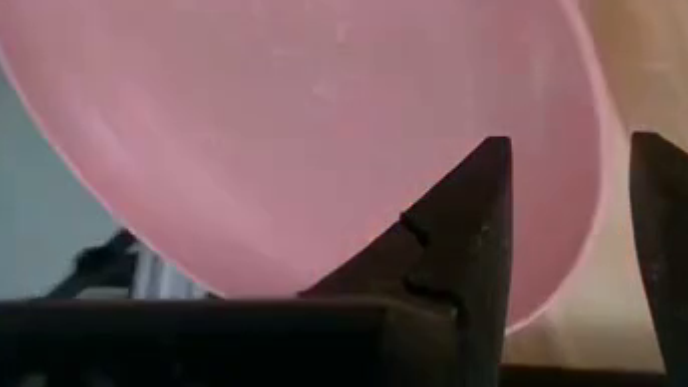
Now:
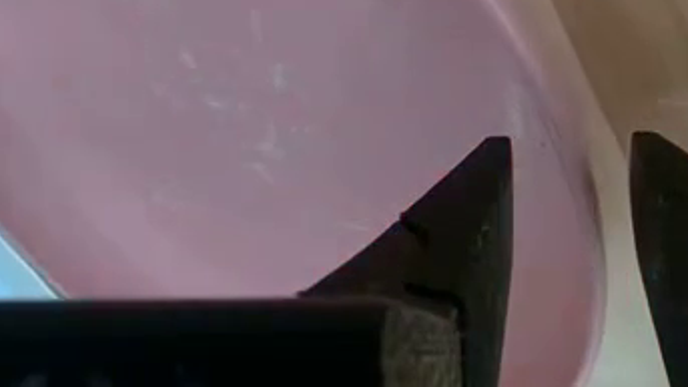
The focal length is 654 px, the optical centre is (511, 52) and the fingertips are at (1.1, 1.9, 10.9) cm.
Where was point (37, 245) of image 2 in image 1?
[91, 171]
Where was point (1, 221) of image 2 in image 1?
[63, 149]
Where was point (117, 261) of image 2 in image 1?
[162, 186]
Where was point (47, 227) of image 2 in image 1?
[104, 154]
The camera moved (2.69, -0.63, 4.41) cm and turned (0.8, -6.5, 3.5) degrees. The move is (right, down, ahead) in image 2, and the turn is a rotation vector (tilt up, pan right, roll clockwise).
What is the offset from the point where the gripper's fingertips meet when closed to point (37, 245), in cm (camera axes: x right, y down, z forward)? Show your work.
Same point in image 1: (91, 171)
Lens distortion: small
Corrected for the turn = (91, 171) rotated by (-0.8, 6.5, -3.5) degrees = (196, 195)
Shift in x = 196 - 37 = 159 px
Pixels from centre = 196 - 511 = -315 px
Depth = (focal length * move right - pixels from centre * move ahead) / shift = (654 * 2.69 - (-315) * 4.41) / 159 = (1759.26 - (-1389.15)) / 159 = 3148.41 / 159 = 19.8 cm
Right of the camera ≈ -14.6 cm
Down from the camera ≈ 5.9 cm
From the fingertips = (right, down, depth) - fingertips = (-14.6, 5.9, 19.8) - (1.1, 1.9, 10.9) = (-15.7, 4.0, 8.9) cm
Is that point where the fingertips would close? no
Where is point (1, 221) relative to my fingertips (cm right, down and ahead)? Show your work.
Same point in image 1: (63, 149)
Lens distortion: small
Corrected for the turn = (63, 149) rotated by (-0.8, 6.5, -3.5) degrees = (170, 175)
Shift in x = 170 - 1 = 169 px
Pixels from centre = 170 - 511 = -341 px
Depth = (focal length * move right - pixels from centre * move ahead) / shift = (654 * 2.69 - (-341) * 4.41) / 169 = (1759.26 - (-1503.81)) / 169 = 3263.07 / 169 = 19.3 cm
Right of the camera ≈ -15.3 cm
Down from the camera ≈ 5.1 cm
From the fingertips = (right, down, depth) - fingertips = (-15.3, 5.1, 19.3) - (1.1, 1.9, 10.9) = (-16.4, 3.2, 8.4) cm
Is that point where the fingertips would close? no
